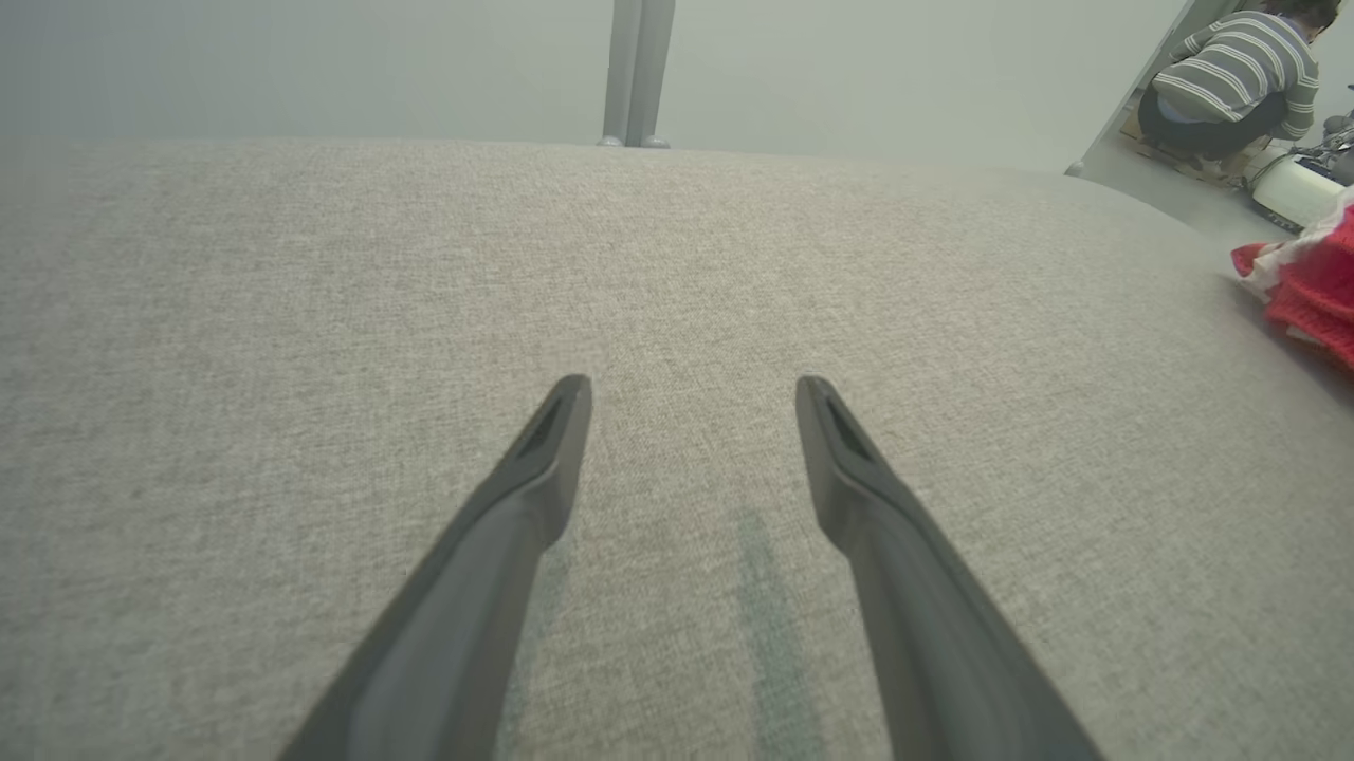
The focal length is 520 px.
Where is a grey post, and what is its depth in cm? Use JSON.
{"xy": [644, 71], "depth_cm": 54.8}
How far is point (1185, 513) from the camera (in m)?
0.156
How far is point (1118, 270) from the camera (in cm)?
29.0
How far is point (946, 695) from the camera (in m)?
0.061
